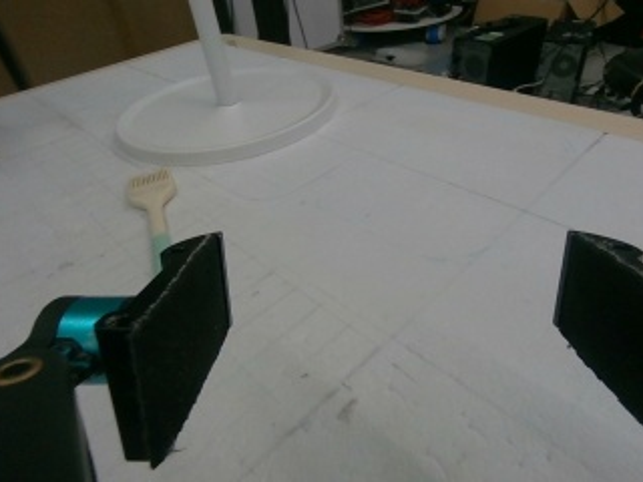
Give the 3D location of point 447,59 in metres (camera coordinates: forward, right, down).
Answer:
(2.147, 0.631, -0.912)

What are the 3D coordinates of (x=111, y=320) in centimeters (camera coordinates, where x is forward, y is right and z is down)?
(6.9, -3.2, 1.2)

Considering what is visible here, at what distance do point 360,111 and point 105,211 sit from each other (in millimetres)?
230

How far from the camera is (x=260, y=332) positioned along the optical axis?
0.688 feet

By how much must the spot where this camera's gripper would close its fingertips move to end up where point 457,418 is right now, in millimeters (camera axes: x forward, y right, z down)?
(51, 36, 61)

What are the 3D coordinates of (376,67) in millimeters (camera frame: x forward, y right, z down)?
(503, 65, -202)

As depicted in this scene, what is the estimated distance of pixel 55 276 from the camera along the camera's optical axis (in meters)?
0.265

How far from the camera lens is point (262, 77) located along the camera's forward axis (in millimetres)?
477

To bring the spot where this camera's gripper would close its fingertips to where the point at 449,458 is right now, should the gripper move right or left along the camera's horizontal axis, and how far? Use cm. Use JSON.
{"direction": "right", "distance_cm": 3.0}

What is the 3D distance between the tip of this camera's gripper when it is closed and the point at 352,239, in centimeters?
14.5

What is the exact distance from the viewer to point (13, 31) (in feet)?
4.885

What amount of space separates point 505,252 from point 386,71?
323mm

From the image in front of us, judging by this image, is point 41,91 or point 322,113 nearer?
point 322,113

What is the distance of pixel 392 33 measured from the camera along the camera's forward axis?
7.842 feet

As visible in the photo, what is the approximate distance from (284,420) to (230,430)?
2.1cm

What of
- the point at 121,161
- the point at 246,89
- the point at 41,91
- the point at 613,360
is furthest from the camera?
the point at 41,91

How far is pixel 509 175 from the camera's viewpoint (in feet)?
0.945

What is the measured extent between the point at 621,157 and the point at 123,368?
333 millimetres

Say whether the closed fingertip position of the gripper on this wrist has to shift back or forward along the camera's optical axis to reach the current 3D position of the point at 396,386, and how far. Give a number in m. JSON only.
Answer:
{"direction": "forward", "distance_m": 0.066}

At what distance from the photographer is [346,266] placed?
0.239 metres

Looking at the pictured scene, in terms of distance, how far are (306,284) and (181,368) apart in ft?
0.505

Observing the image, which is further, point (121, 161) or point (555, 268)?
point (121, 161)

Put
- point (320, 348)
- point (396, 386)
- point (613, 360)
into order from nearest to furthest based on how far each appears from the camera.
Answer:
point (613, 360)
point (396, 386)
point (320, 348)

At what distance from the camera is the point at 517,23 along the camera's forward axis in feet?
5.135

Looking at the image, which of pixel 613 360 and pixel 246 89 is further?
pixel 246 89

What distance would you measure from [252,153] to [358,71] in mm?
212

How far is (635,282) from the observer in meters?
0.074
